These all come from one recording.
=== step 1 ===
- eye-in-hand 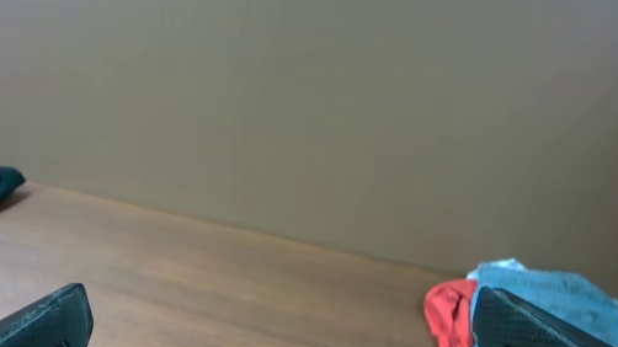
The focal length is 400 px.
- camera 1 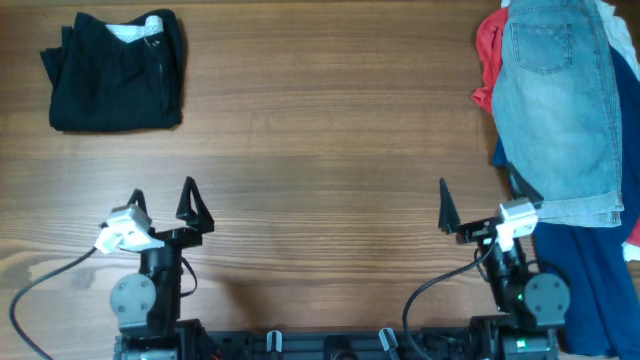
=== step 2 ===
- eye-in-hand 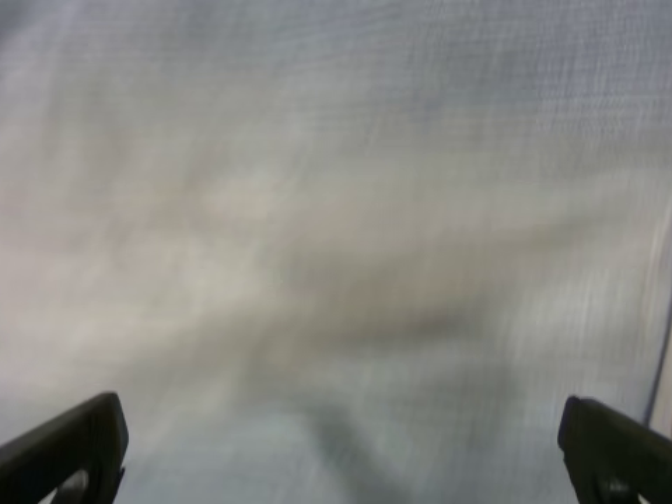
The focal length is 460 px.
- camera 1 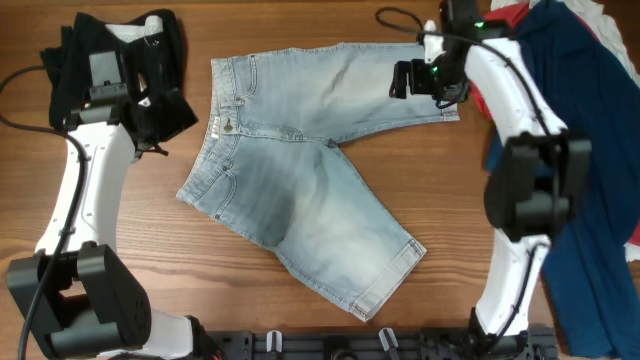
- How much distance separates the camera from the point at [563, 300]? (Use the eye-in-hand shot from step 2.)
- 114 mm
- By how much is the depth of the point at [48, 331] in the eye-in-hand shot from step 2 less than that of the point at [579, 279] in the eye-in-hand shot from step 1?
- 427 mm
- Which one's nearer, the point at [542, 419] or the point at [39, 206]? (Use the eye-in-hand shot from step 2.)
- the point at [542, 419]
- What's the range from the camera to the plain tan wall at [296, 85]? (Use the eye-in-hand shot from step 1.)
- 582 mm
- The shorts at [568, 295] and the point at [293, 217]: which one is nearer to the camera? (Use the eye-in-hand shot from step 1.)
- the shorts at [568, 295]
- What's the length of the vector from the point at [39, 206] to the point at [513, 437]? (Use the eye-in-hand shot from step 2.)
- 158 mm
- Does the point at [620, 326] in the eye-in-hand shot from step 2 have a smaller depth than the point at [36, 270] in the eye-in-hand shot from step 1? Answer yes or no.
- yes
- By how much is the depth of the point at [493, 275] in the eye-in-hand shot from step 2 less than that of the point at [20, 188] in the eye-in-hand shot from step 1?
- 570 mm
